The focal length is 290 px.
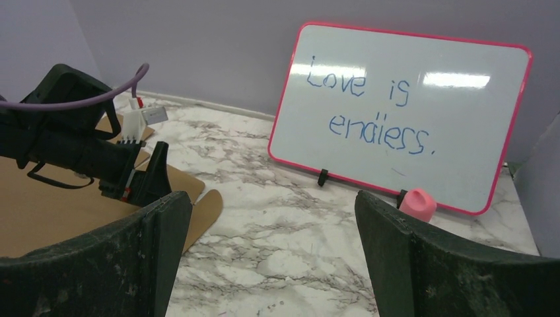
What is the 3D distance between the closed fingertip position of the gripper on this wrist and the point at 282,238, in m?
0.357

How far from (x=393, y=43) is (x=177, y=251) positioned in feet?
1.816

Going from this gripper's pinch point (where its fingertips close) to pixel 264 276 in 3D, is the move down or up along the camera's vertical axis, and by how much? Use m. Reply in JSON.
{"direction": "down", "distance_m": 0.158}

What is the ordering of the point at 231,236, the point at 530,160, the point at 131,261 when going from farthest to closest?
1. the point at 530,160
2. the point at 231,236
3. the point at 131,261

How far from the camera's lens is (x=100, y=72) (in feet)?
3.007

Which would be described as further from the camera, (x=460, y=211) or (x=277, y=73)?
(x=277, y=73)

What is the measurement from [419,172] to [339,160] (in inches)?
5.78

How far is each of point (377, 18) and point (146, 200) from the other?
0.530m

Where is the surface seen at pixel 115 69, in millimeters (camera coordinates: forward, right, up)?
(888, -519, 284)

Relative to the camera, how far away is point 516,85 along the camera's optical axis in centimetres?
47.5

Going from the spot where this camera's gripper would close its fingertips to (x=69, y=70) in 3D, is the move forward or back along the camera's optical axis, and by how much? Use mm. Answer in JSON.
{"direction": "forward", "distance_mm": 188}

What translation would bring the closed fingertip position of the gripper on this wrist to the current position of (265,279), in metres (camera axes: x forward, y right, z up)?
(0.284, -0.019, -0.161)

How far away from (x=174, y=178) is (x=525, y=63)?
2.200 feet

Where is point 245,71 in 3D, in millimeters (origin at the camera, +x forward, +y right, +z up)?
(732, -91, 227)

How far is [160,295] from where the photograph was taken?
0.365ft

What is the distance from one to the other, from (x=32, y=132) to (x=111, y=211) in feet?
0.778

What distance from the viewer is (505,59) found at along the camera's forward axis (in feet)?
1.579

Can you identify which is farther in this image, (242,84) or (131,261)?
(242,84)

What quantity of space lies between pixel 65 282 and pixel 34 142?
36.5 centimetres

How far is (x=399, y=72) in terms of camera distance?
1.760 feet

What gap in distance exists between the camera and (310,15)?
0.594 meters

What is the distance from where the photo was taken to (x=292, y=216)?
52.3 cm

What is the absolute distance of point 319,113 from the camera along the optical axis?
58.1 centimetres

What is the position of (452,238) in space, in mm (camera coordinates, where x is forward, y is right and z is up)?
(84, 50, -23)

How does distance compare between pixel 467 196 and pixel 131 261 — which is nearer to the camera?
pixel 131 261

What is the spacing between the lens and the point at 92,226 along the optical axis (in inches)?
19.75

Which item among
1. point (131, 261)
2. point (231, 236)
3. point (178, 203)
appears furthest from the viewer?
point (231, 236)
